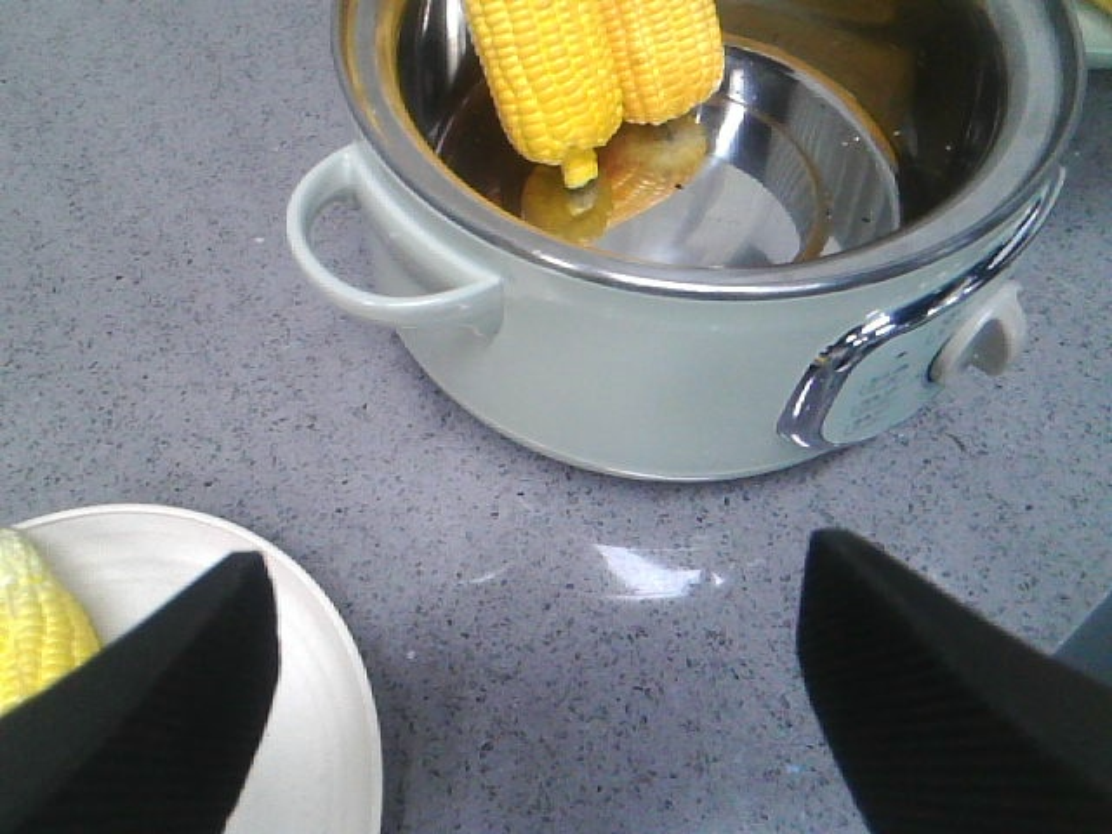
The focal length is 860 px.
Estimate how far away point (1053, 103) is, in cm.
26.4
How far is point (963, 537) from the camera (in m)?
0.331
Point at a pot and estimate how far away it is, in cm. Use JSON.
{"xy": [770, 313], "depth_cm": 23.1}
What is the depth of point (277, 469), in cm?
34.5
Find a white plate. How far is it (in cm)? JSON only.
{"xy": [125, 556], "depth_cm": 30.9}
